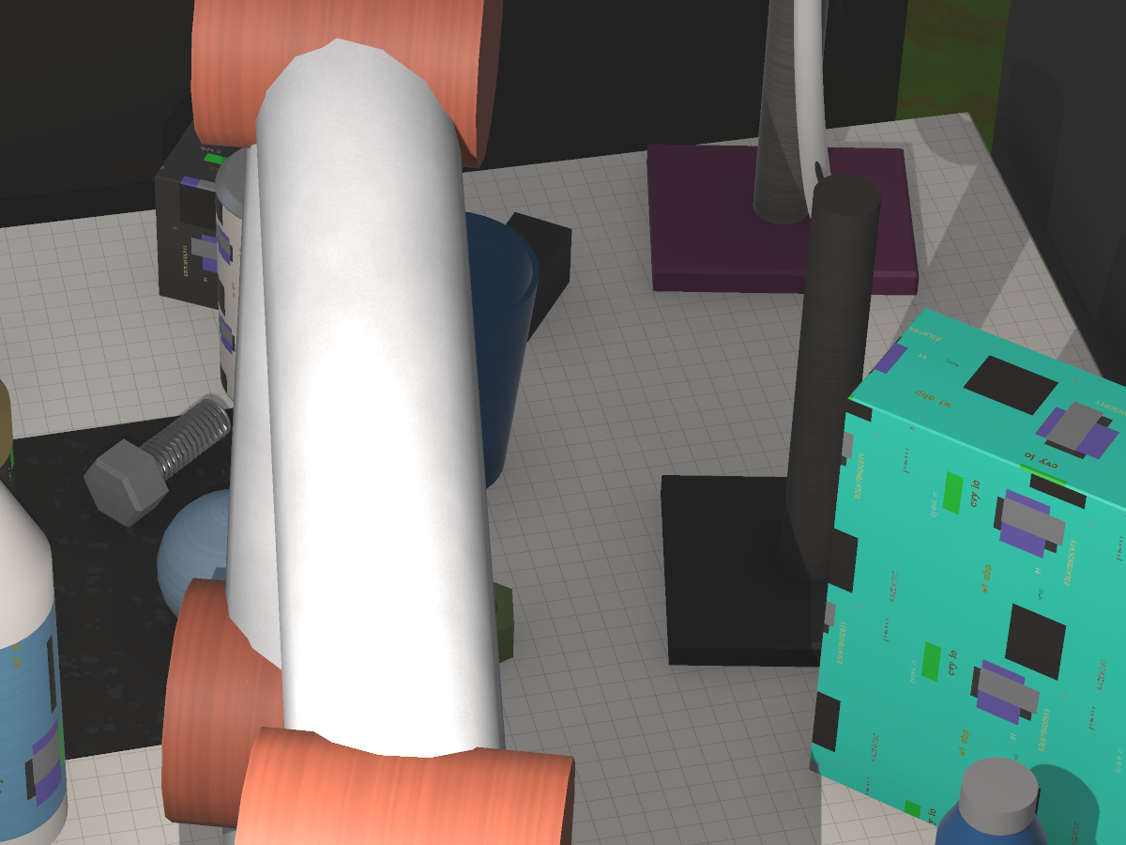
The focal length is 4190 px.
> distance camera the bolt near (148, 466)
[1] 1.3 feet
[2] 0.6 feet
[3] 6.1 feet
[4] 2.8 feet
3
> Estimate the true distance between the spot at (504, 518) and the bolt near (148, 466).
[1] 0.5 feet
[2] 1.6 feet
[3] 0.8 feet
[4] 1.1 feet
1
> dist the spot at (461, 698) to the spot at (829, 624)?
[1] 1.0 feet
[2] 1.9 feet
[3] 1.4 feet
[4] 2.7 feet
3
> Does the spot at (829, 624) fall at a range of less than 10 feet from the camera?
[1] Yes
[2] No
1
> I'd like to know the distance between the spot at (975, 701) and the spot at (45, 570).
[1] 2.7 feet
[2] 6.0 feet
[3] 1.2 feet
3
